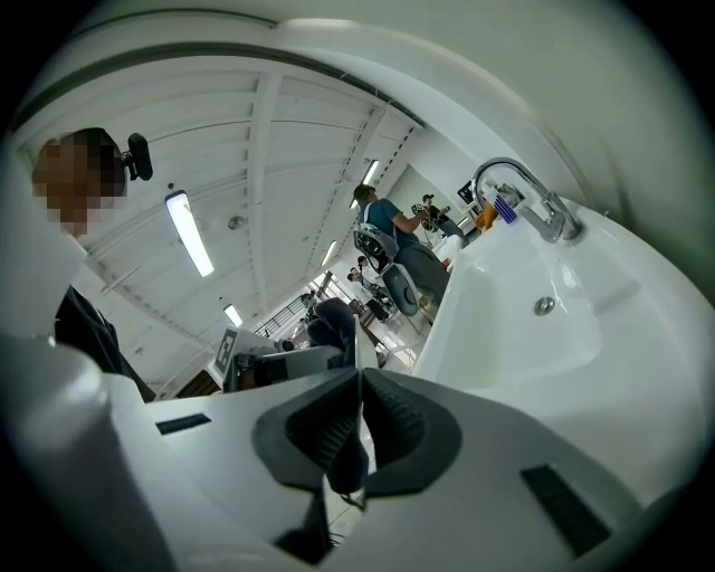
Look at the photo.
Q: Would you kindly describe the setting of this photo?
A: It is a large indoor room with a white ceiling and several people in it.
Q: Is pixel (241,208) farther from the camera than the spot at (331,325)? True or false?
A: True
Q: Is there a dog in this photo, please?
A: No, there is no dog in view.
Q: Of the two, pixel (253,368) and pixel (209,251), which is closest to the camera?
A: Pixel (253,368)
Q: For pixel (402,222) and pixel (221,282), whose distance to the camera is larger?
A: Pixel (221,282)
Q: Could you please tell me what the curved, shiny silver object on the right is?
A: A faucet
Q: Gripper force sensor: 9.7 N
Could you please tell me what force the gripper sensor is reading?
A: 9.7 N
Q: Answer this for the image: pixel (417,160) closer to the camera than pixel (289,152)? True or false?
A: False
